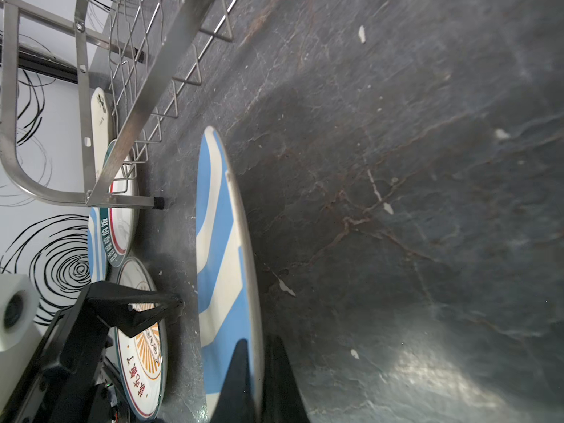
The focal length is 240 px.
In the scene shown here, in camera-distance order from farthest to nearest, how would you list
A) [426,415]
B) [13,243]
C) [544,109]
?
[13,243] > [426,415] > [544,109]

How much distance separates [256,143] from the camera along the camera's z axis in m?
0.191

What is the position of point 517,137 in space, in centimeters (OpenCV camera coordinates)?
(8.6, -2.6, 10.0)

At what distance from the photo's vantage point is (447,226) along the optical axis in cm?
11.3

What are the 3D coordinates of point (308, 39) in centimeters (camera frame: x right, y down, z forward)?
(1.6, -10.4, 15.9)

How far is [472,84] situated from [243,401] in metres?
0.136

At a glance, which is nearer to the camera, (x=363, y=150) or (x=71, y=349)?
(x=363, y=150)

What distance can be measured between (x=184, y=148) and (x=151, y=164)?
10.0 centimetres

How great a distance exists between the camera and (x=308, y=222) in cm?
16.0

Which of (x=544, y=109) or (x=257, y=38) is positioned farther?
(x=257, y=38)

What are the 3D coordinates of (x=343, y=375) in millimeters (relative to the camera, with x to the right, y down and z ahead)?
(35, 88, 144)

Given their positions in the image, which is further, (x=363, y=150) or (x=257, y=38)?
(x=257, y=38)

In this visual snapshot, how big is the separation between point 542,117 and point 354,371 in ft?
0.437

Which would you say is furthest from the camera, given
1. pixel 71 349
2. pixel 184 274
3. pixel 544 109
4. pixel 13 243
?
pixel 13 243

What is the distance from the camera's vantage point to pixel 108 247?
1.375ft

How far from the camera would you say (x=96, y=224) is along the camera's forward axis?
1.818 ft

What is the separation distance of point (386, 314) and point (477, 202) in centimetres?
6.3

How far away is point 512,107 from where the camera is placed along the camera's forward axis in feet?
0.331

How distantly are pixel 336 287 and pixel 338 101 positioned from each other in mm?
102

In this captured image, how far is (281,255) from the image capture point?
0.174 m

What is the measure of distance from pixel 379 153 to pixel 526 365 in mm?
95

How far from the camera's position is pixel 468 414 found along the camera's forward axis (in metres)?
0.109

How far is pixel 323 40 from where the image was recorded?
152 millimetres
